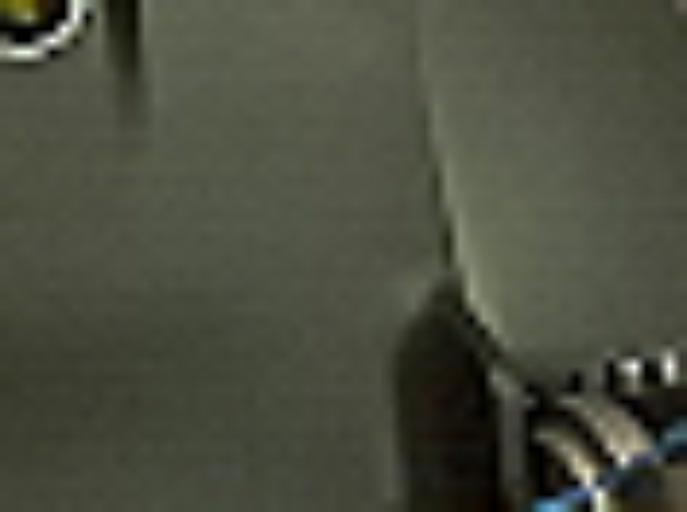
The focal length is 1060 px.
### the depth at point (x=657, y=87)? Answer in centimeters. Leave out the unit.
54.6

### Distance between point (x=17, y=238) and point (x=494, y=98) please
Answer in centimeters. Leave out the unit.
23.7

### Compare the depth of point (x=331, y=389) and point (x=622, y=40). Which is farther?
point (x=622, y=40)

